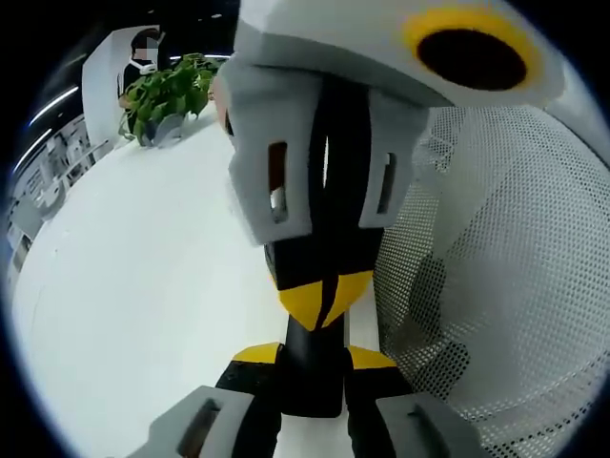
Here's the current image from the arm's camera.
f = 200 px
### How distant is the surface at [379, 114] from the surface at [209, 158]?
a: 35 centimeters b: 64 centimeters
a: 35 centimeters

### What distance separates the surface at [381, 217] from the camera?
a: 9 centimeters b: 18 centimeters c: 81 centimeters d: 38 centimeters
a: 9 centimeters

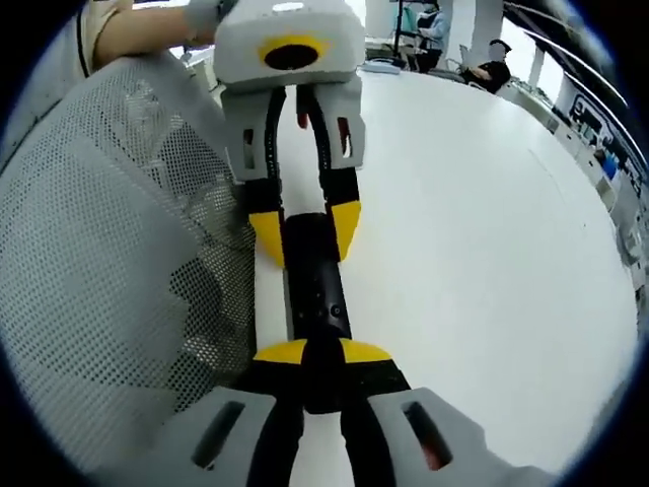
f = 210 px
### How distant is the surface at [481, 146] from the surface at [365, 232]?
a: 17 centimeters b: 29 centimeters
b: 29 centimeters

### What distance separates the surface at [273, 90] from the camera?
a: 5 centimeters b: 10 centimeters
b: 10 centimeters

